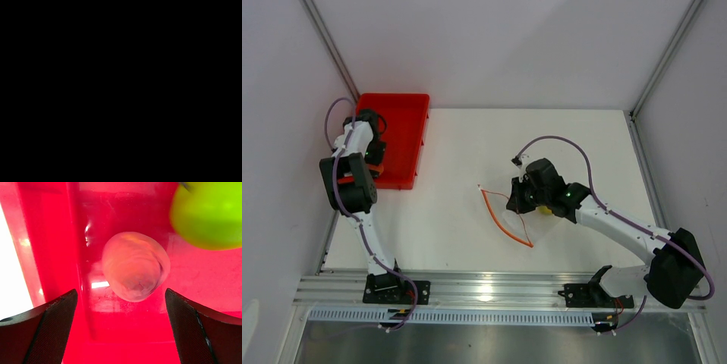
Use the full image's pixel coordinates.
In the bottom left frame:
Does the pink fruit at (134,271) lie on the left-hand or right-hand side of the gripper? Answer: right
